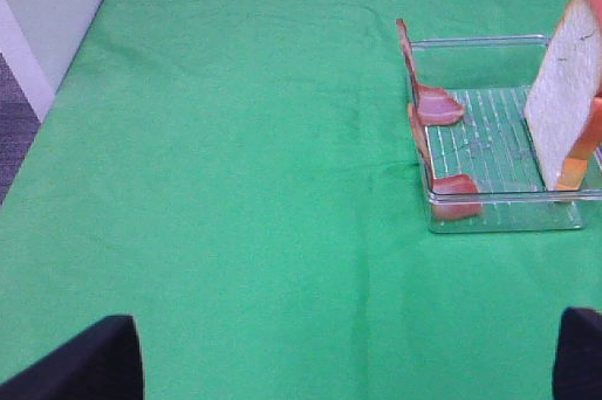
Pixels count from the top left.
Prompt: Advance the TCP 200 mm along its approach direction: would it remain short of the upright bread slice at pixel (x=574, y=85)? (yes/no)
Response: Yes

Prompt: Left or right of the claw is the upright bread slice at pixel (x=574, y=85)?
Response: Right

